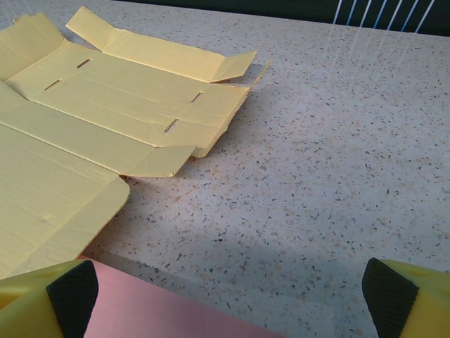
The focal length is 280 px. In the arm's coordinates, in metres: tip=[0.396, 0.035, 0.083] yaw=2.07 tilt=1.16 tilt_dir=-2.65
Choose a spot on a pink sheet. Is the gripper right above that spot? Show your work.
Pink sheet: pixel (133, 308)
Spot straight below the gripper: (226, 321)
Offset right in the image ~ -0.051 m
Offset up in the image ~ 0.006 m
Image right, in the arm's axes = (cos(yaw), sin(yaw)) = (cos(2.07), sin(2.07)) = (-0.479, 0.878)
Image up, in the arm's axes = (-sin(yaw), cos(yaw)) = (-0.878, -0.479)
Move = offset right * image right + offset up * image up = -0.051 * (-0.479, 0.878) + 0.006 * (-0.878, -0.479) = (0.019, -0.048) m
Target = tip + move = (0.396, 0.035) + (0.019, -0.048) = (0.415, -0.013) m
Distance to move = sqrt(0.019**2 + (-0.048)**2) = 0.052 m
Lined up (within 0.02 m)? 0.052 >= 0.02, so no
